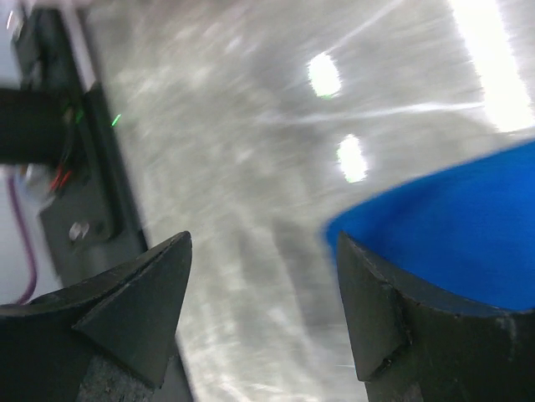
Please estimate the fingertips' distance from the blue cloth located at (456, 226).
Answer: around 8.4 cm
